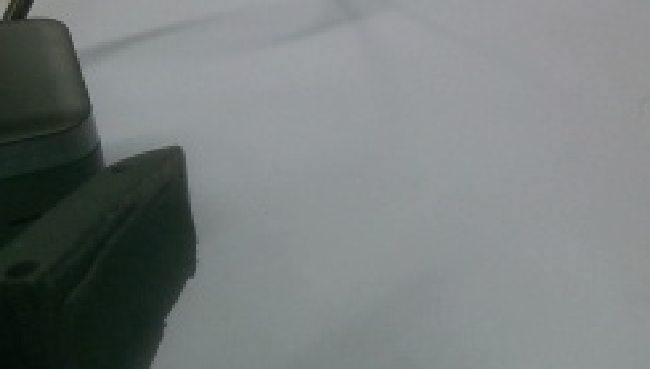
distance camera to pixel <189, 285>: 19.2 centimeters
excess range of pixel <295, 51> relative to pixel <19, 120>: 13.5 centimeters
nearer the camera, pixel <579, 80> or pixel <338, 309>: pixel <338, 309>
